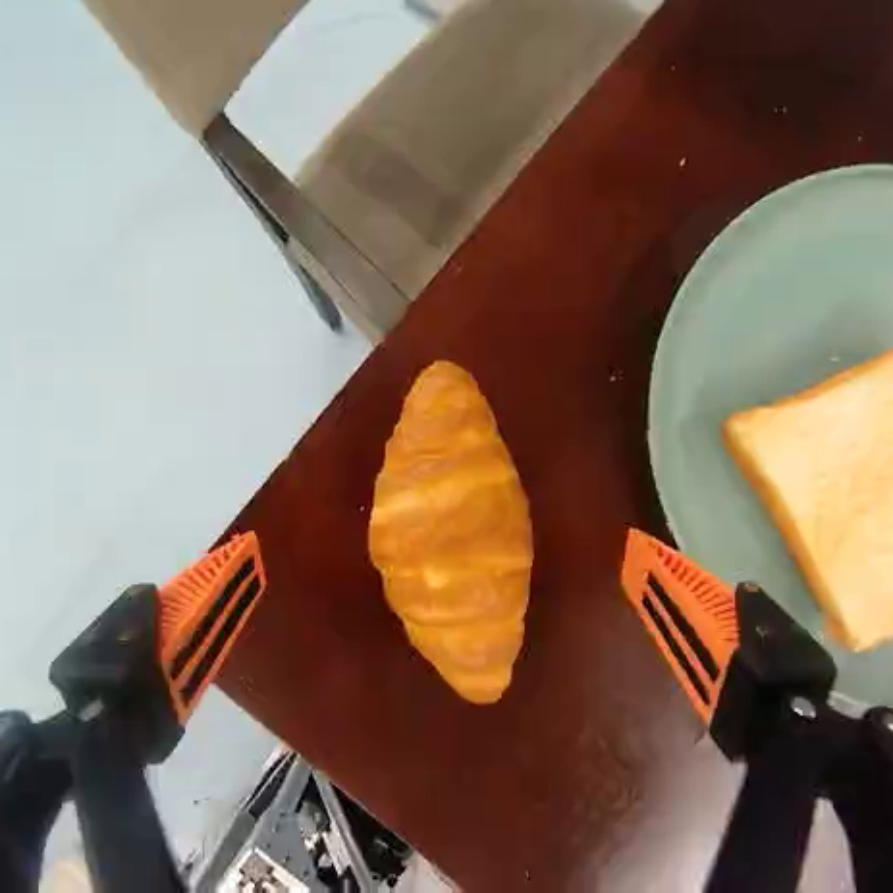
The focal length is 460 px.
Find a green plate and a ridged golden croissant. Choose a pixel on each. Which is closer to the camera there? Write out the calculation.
Green plate: at (855, 257), depth ≈ 22.6 cm
Ridged golden croissant: at (452, 521), depth ≈ 17.6 cm
Comparison: 17.6 < 22.6
Answer: ridged golden croissant
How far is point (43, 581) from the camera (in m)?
0.92
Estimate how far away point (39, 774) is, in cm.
10.1
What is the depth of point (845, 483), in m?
0.20
